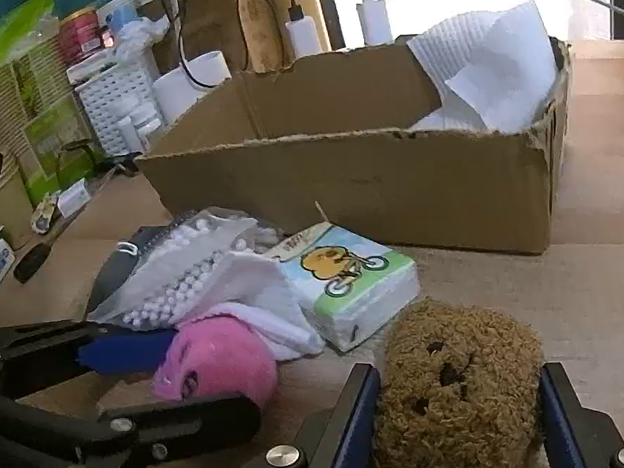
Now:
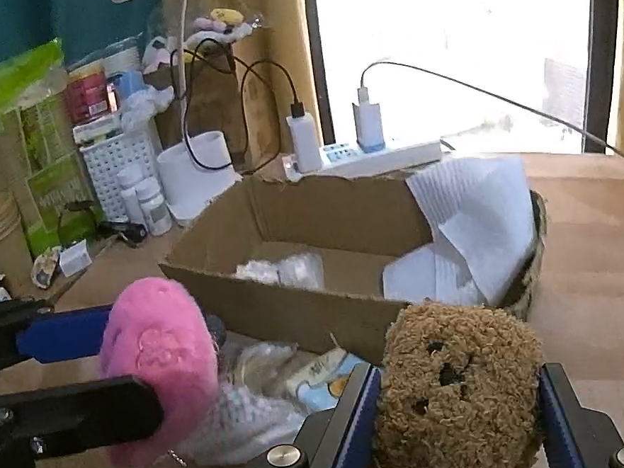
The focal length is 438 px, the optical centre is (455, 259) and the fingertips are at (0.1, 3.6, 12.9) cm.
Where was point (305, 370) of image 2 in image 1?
[279, 245]
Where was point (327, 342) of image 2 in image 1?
[311, 214]
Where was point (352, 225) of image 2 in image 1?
[351, 102]
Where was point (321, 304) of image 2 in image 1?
[297, 159]
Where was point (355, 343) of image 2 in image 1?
[345, 213]
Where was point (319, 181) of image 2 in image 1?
[314, 60]
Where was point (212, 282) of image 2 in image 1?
[187, 161]
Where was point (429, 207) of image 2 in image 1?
[434, 66]
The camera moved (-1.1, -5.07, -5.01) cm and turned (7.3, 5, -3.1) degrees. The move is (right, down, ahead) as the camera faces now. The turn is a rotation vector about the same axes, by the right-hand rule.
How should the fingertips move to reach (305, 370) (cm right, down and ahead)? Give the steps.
Same point in image 1: (279, 245)
Lens distortion: too large to triangulate
Estimated depth ≈ 23.6 cm
Right of the camera ≈ -8.6 cm
Down from the camera ≈ 6.4 cm
From the fingertips = (right, down, depth) − fingertips = (-8.6, 6.4, 23.6) − (0.1, 3.6, 12.9) = (-8.7, 2.8, 10.7) cm
Between the fingers? no
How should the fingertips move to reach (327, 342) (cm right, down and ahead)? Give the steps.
Same point in image 1: (311, 214)
Lens distortion: small
Corrected for the turn = (311, 214) rotated by (-7.3, -5, 3.1) degrees = (270, 260)
Parallax in y = 260 − 342 = -82 px
Pixels from centre = 260 − 259 = 1 px
Depth = (focal length × move down − pixels from centre × move ahead) ÷ parallax = (438 × (-5.07) − 1 × (-5.01)) ÷ (-82) = (-2220.66 − (-5.01)) ÷ (-82) = -2215.65 ÷ (-82) = 27.0 cm
Right of the camera ≈ -8.2 cm
Down from the camera ≈ 5.3 cm
From the fingertips = (right, down, depth) − fingertips = (-8.2, 5.3, 27.0) − (0.1, 3.6, 12.9) = (-8.3, 1.7, 14.1) cm
Between the fingers? no
